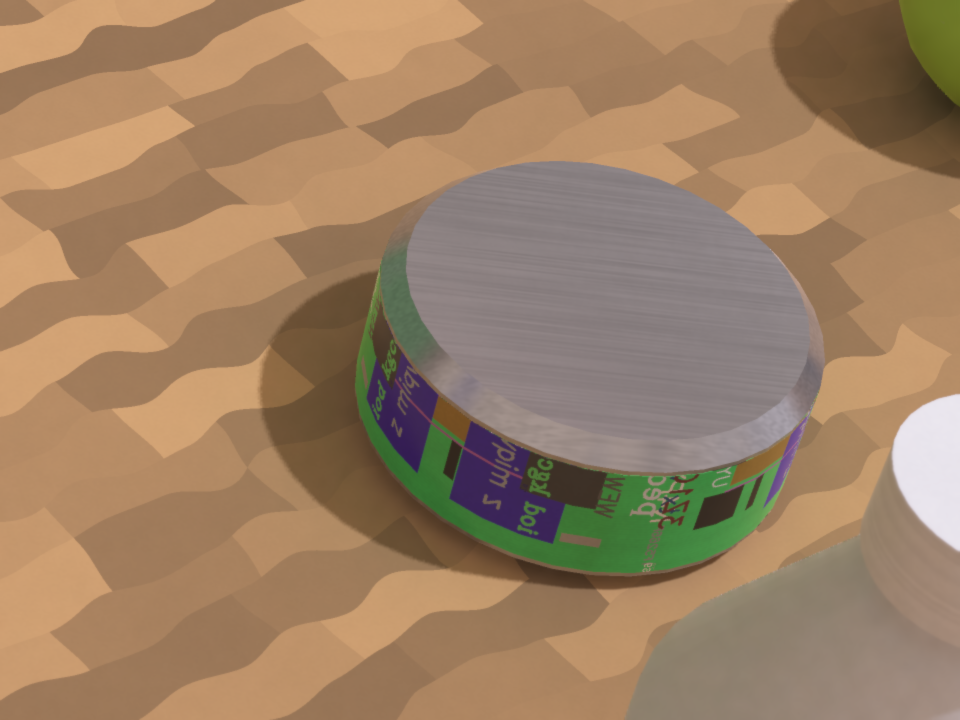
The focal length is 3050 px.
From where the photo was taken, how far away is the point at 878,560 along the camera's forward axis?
34.7 cm

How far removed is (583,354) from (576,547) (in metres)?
0.04

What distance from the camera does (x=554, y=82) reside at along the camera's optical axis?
0.67 metres

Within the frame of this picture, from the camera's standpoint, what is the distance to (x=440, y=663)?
0.54 metres

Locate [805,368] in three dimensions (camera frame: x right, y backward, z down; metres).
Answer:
(0.060, -0.562, 0.002)

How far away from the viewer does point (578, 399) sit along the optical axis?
542 millimetres

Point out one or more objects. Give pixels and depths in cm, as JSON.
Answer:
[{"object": "can", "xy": [587, 368], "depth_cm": 54.9}]

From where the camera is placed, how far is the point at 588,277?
56.8 cm

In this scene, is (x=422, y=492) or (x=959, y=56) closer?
(x=422, y=492)

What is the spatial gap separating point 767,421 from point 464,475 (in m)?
0.06

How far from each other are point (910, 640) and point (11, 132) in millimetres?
316

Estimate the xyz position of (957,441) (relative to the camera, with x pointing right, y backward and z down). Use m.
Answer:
(0.055, -0.350, 0.009)

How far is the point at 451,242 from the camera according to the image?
1.860ft

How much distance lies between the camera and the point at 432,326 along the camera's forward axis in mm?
549

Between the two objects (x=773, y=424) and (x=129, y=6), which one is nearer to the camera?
(x=773, y=424)

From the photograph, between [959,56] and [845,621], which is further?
[959,56]

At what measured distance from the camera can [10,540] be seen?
21.15 inches
